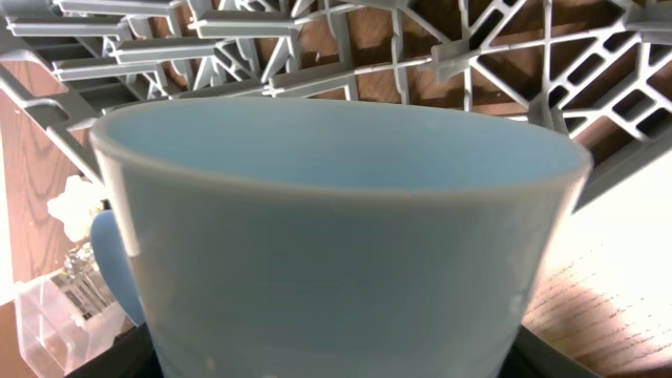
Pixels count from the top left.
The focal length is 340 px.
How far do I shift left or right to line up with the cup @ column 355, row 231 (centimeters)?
0.3 cm to the right
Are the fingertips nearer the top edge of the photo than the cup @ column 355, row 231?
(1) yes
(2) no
2
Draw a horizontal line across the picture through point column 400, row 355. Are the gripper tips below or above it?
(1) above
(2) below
1
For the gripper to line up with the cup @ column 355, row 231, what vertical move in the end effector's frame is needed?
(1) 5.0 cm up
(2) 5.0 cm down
1
